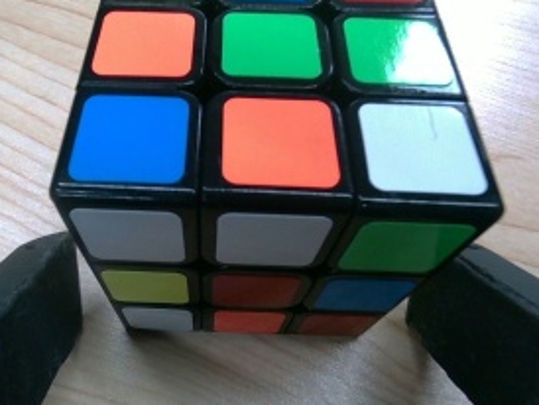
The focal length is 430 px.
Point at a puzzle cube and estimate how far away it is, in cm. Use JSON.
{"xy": [266, 162], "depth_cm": 4.9}
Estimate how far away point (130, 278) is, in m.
0.066
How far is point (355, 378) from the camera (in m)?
0.096
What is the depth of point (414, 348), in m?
0.099
